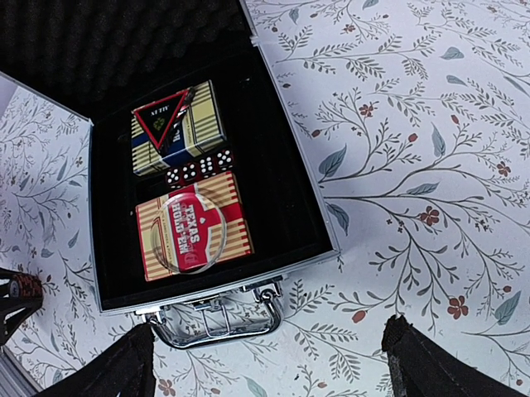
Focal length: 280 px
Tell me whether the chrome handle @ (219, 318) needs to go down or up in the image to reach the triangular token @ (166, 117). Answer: up
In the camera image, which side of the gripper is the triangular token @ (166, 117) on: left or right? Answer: left
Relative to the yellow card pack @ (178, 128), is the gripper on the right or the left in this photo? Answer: right
